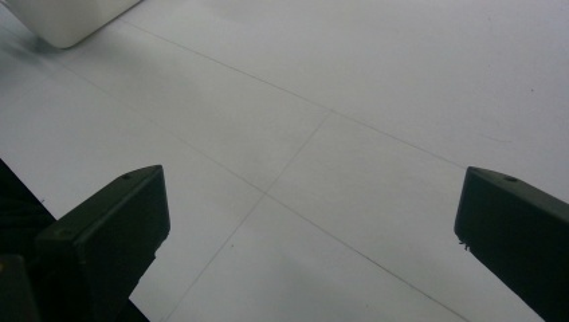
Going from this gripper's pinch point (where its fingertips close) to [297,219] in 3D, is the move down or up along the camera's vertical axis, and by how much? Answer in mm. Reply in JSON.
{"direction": "down", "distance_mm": 35}

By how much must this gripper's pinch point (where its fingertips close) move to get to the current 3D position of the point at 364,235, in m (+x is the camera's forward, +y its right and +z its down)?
(0.080, 0.044, 0.043)

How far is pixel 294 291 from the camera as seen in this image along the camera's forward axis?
180mm

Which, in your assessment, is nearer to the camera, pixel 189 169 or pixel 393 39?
pixel 189 169

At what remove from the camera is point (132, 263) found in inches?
2.75

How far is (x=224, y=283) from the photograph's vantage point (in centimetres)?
18.8

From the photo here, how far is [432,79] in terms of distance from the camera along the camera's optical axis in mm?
254

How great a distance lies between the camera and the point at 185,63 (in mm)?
312

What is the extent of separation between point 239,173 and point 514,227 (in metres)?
0.183

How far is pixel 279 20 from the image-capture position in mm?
330

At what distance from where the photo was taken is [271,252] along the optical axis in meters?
0.194

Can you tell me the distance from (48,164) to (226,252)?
19.5cm

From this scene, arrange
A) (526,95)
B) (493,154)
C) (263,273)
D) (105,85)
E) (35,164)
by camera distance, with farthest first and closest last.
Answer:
1. (105,85)
2. (35,164)
3. (526,95)
4. (493,154)
5. (263,273)

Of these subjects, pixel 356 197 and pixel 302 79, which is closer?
pixel 356 197

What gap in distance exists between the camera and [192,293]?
18.7cm

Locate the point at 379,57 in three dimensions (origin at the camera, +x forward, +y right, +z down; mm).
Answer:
(278, 91, -99)

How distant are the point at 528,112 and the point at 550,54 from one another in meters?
0.074

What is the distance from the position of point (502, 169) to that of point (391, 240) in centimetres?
9.6

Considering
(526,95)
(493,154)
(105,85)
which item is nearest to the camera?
(493,154)

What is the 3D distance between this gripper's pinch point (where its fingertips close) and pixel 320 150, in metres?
0.121

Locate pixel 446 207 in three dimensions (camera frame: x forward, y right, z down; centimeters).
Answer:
(19.4, 10.9, 3.1)

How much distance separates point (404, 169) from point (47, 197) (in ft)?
0.949

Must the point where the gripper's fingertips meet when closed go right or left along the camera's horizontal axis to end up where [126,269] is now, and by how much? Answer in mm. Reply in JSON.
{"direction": "left", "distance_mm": 46}

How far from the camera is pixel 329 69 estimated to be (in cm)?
27.8

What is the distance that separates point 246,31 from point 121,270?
31.2 centimetres

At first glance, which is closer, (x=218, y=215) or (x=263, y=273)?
(x=263, y=273)

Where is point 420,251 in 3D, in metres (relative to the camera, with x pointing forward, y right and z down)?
(0.182, 0.086, 0.057)
